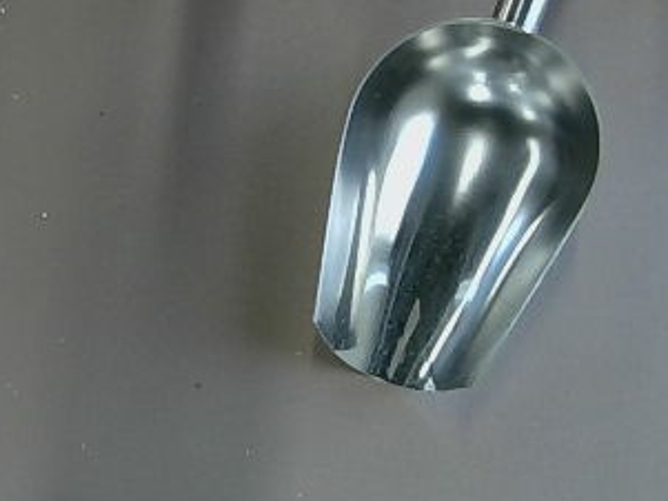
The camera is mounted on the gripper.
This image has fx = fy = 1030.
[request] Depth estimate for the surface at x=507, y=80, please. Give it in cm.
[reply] About 40.1 cm
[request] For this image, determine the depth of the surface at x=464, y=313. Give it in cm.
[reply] About 40.6 cm
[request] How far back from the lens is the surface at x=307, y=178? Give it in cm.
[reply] About 42.9 cm
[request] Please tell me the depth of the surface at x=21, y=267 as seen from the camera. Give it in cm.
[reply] About 42.7 cm
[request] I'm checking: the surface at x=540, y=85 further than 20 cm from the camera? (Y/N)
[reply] Y
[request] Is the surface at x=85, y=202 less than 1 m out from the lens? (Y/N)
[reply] Y
